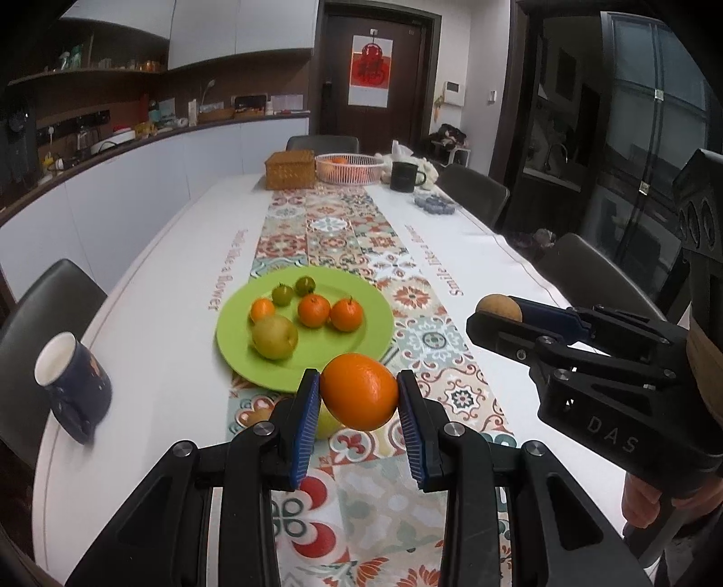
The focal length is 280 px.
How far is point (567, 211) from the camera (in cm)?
188.8
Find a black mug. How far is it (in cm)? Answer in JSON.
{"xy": [405, 175], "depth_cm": 82.6}
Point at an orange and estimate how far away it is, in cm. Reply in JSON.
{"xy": [360, 391], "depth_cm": 10.3}
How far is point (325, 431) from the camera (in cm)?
21.7
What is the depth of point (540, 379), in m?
0.09
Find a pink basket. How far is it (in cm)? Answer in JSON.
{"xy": [348, 168], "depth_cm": 82.1}
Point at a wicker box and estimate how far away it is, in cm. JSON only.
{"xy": [290, 169], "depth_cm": 77.1}
